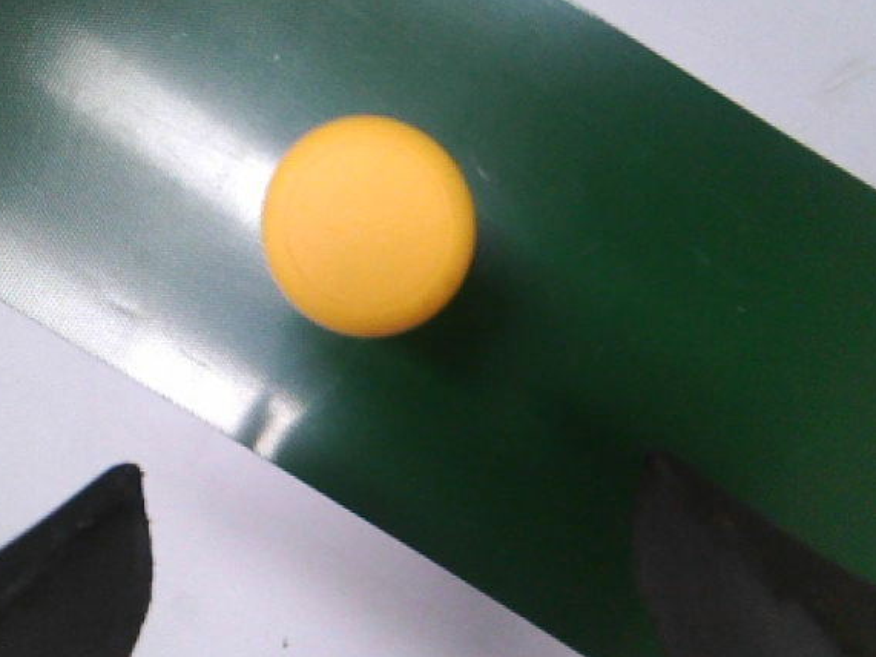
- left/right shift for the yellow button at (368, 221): Left 0.5 cm
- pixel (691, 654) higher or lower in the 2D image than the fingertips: Lower
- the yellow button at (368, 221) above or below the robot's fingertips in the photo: Above
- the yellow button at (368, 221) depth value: 7.3 cm
